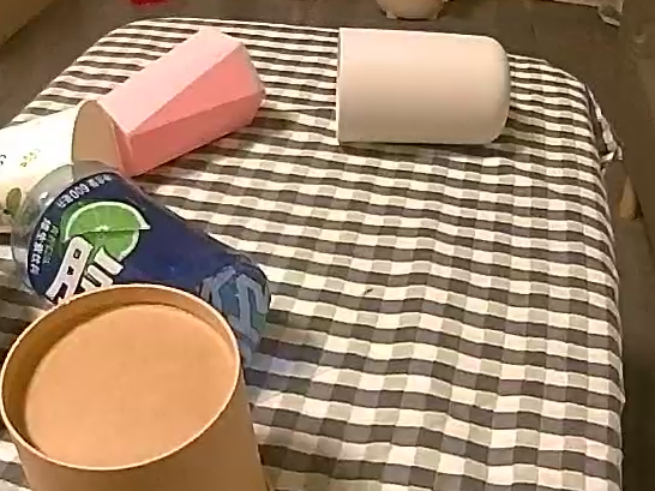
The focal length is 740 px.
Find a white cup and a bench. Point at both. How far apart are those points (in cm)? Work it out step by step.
White cup: at (419, 88), depth ≈ 41.7 cm
Bench: at (438, 447), depth ≈ 29.2 cm
Gap across the image ≈ 18.0 cm
Depth gap = 41.7 - 29.2 = 12.5 cm
Distance = sqrt(gap across the image^2 + depth gap^2) = sqrt(18.0^2 + 12.5^2) = 21.9 cm
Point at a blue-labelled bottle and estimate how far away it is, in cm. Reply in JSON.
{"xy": [143, 261], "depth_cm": 27.3}
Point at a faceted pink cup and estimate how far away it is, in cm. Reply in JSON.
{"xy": [186, 100], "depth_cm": 40.7}
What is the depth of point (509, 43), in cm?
174.2
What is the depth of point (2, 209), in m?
0.35
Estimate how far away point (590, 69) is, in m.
1.68
